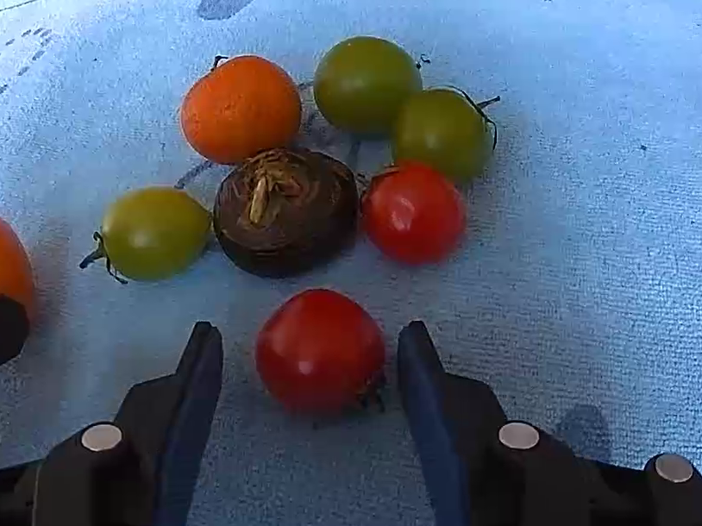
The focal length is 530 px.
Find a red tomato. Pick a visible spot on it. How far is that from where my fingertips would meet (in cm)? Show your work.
Where the fingertips would meet: pixel (309, 351), depth ≈ 12.9 cm
Red tomato: pixel (318, 353), depth ≈ 11.0 cm
Ahead = object depth − fingertip depth = 11.0 − 12.9 = -1.9 cm
Right of the fingertips ≈ 0.2 cm
Down from the fingertips ≈ -0.5 cm
Straight-line distance = √(ahead² + right² + down²) = √((-1.9)² + 0.2² + (-0.5)²) = 2.0 cm
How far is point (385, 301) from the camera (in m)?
0.138
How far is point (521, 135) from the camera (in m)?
0.167
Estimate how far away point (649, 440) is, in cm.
9.8
